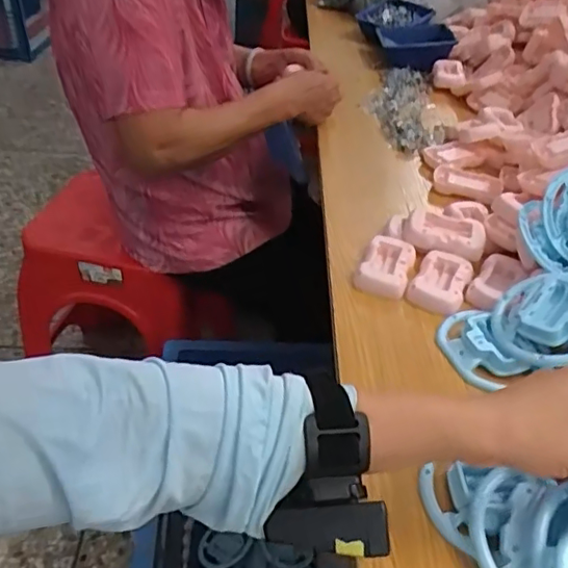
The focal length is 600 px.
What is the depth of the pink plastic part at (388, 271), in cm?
62.8
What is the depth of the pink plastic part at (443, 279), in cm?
61.2
